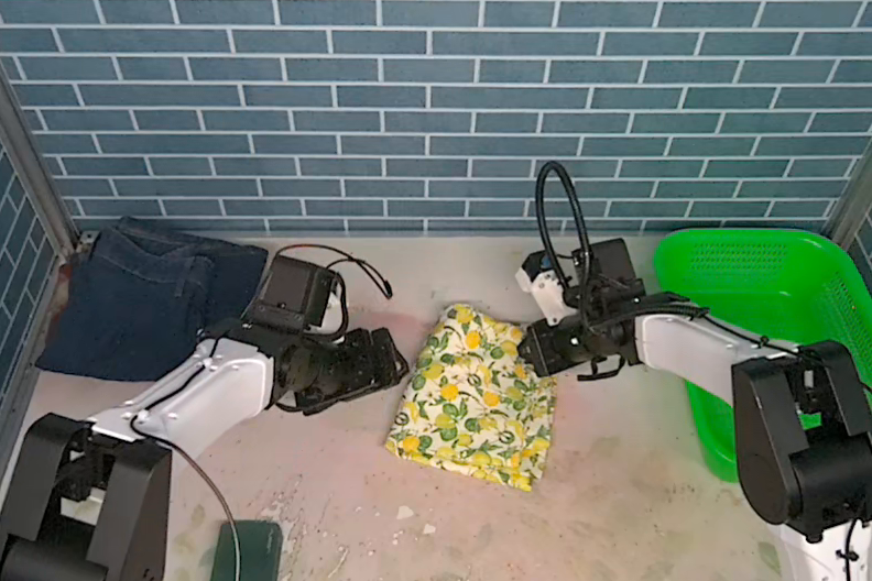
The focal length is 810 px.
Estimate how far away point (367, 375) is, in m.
0.85
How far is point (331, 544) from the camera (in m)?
0.93
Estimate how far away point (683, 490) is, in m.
0.97
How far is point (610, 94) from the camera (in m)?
1.08
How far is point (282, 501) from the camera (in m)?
0.96
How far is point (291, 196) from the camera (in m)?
1.23
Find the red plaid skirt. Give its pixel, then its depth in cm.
(67, 272), 112.3 cm
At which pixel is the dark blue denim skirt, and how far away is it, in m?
(134, 294), 1.087 m
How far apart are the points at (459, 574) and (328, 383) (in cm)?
26.9
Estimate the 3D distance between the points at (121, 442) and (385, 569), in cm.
46.3
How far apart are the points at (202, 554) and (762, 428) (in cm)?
61.9
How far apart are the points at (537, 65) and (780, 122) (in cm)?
35.5
